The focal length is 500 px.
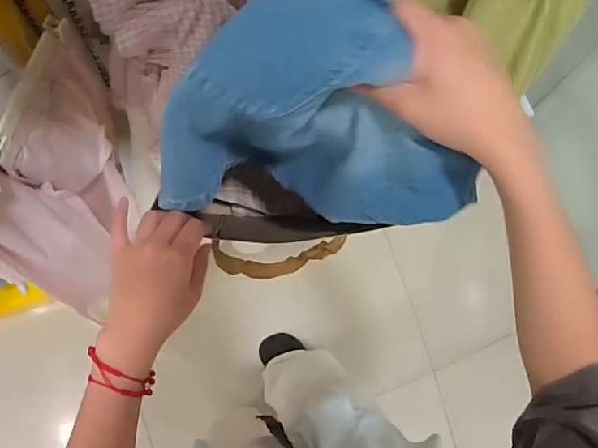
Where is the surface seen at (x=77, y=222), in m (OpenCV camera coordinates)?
(-0.359, -0.003, 0.757)

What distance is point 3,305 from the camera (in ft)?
3.725

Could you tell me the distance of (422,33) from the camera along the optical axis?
26.9cm

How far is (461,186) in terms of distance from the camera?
0.336 metres

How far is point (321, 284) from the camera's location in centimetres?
144.3

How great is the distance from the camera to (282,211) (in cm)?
73.4

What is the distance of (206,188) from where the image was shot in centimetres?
42.5

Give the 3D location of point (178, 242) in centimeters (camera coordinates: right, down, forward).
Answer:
(-9.7, 1.5, 39.6)

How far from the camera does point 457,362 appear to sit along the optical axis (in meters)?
1.382

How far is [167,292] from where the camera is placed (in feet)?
1.220

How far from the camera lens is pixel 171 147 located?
1.177ft
